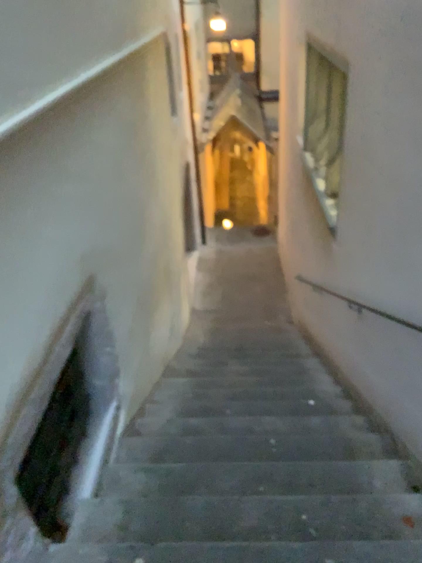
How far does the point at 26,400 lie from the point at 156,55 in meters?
3.77

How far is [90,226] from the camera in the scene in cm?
242

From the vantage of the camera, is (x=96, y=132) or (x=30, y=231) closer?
(x=30, y=231)

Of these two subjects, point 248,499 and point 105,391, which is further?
point 105,391

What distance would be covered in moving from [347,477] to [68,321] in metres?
1.59

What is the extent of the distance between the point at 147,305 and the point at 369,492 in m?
2.14

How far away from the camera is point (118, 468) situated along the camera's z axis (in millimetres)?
2621

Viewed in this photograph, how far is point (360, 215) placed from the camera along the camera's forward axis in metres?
3.26

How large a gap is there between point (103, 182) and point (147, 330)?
4.92 feet

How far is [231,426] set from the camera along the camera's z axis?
3141 millimetres

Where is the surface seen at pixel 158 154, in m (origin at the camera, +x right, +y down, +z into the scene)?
(-0.49, -1.15, 4.48)

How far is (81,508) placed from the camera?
7.35ft

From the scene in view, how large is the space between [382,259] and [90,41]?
2.02m

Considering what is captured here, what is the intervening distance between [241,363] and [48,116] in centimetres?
357

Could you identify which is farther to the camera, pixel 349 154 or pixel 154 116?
pixel 154 116

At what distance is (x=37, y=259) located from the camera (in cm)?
179

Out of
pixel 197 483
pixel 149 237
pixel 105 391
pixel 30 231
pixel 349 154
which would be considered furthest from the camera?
pixel 149 237

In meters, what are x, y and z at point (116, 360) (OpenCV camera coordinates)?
(-0.56, 0.51, 2.86)

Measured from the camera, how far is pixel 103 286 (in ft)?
8.76

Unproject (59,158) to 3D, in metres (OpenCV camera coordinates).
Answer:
(-0.64, -0.50, 2.03)

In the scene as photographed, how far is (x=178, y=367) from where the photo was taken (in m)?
4.97

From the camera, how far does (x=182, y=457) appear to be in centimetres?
271

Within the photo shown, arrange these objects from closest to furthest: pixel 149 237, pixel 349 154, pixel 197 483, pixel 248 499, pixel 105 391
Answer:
1. pixel 248 499
2. pixel 197 483
3. pixel 105 391
4. pixel 349 154
5. pixel 149 237
